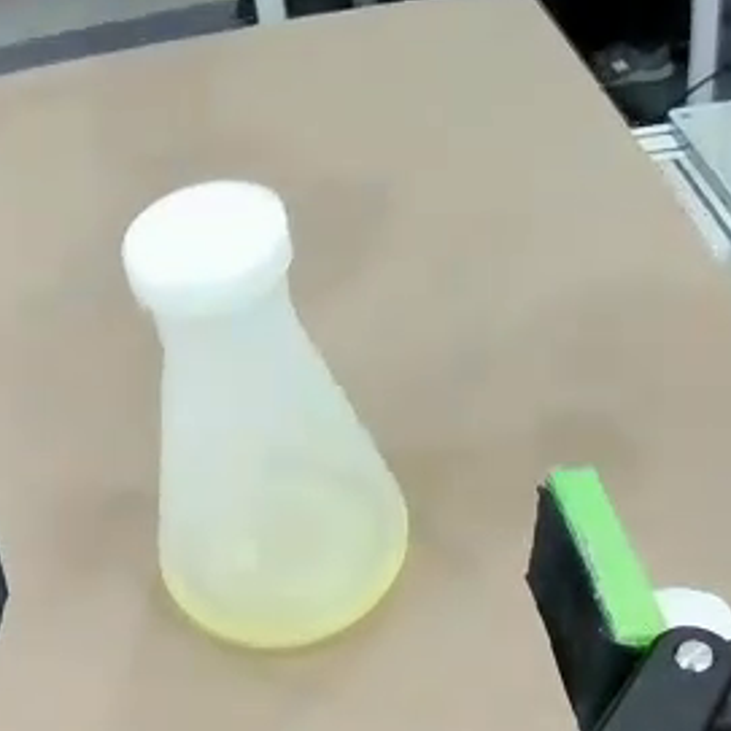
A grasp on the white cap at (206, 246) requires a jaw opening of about 5.1 cm.
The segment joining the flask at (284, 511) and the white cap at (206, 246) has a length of 10.2 cm.
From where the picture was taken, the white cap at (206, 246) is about 29.8 cm away.
